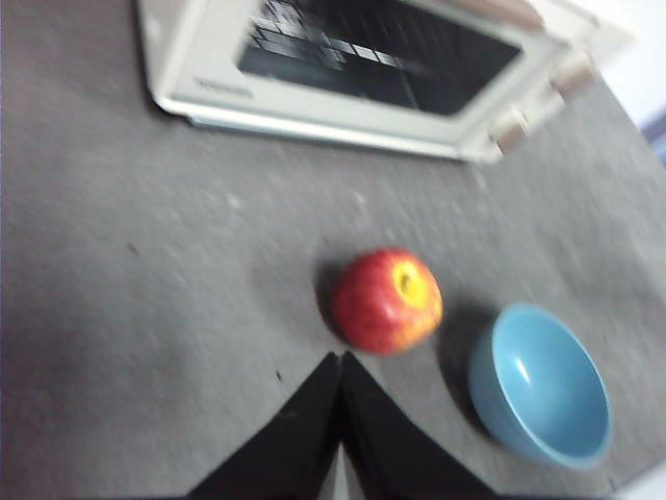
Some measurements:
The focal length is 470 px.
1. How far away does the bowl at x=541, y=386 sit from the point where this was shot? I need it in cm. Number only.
42
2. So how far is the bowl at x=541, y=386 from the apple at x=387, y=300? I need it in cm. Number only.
20
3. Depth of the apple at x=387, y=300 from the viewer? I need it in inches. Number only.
12
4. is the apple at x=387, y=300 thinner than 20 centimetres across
yes
